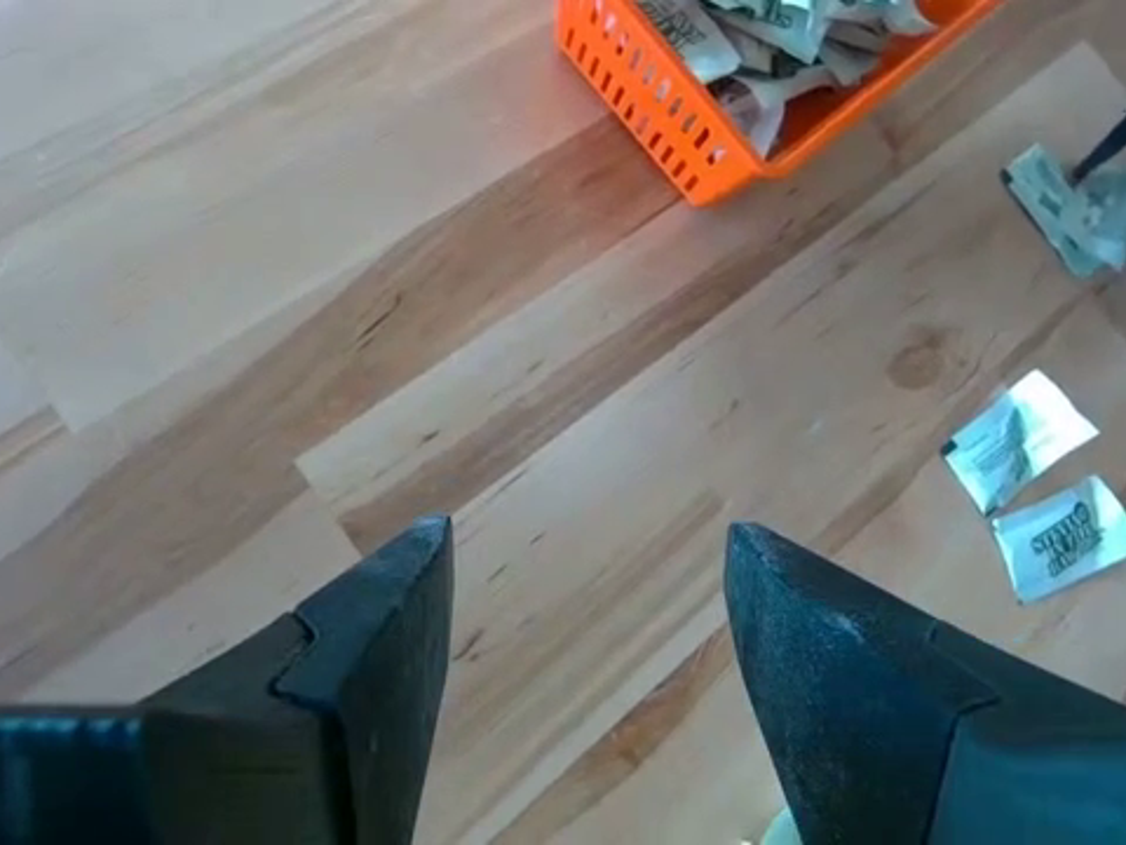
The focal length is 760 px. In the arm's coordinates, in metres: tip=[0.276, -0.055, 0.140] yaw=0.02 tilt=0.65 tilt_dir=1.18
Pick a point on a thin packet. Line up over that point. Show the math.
Thin packet: at (1066, 538)
Spot straight below the gripper: (434, 592)
Offset right in the image ≈ 0.256 m
Offset up in the image ≈ 0.021 m
Image right, in the arm's axes = (cos(yaw), sin(yaw)) = (cos(0.02), sin(0.02)) = (1.000, 0.020)
Image up, in the arm's axes = (-sin(yaw), cos(yaw)) = (-0.020, 1.000)
Move = offset right × image right + offset up × image up = 0.256 × (1.000, 0.020) + 0.021 × (-0.020, 1.000) = (0.256, 0.026) m
New position = tip + move = (0.276, -0.055) + (0.256, 0.026) = (0.532, -0.029) m
Length of the move = √(0.256² + 0.026²) = 0.257 m
Lined up to begin with (within 0.02 m)? 0.257 ≥ 0.02, so no
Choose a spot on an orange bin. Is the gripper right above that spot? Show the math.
Orange bin: at (611, 43)
Spot straight below the gripper: (434, 592)
Offset right in the image ≈ 0.050 m
Offset up in the image ≈ 0.185 m
Image right, in the arm's axes = (cos(yaw), sin(yaw)) = (cos(0.02), sin(0.02)) = (1.000, 0.020)
Image up, in the arm's axes = (-sin(yaw), cos(yaw)) = (-0.020, 1.000)
Move = offset right × image right + offset up × image up = 0.050 × (1.000, 0.020) + 0.185 × (-0.020, 1.000) = (0.046, 0.186) m
New position = tip + move = (0.276, -0.055) + (0.046, 0.186) = (0.322, 0.131) m
Length of the move = √(0.046² + 0.186²) = 0.192 m
Lined up (within 0.02 m)? 0.192 ≥ 0.02, so no
